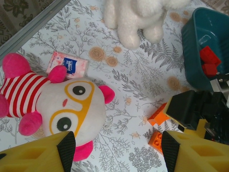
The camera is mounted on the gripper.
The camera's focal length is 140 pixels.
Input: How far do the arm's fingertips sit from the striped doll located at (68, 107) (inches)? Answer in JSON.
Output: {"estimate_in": 5.5}
